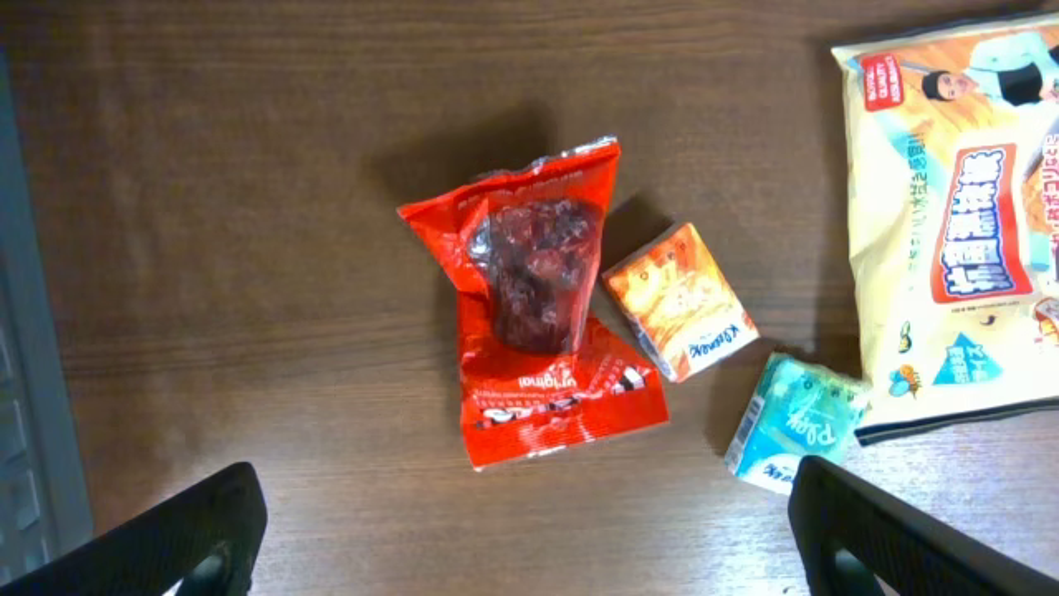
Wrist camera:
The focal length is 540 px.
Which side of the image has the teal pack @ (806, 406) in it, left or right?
right
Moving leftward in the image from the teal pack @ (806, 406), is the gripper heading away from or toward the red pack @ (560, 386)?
toward
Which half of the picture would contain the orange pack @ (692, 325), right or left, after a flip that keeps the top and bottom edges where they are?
left
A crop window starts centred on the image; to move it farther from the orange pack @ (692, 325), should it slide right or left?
left
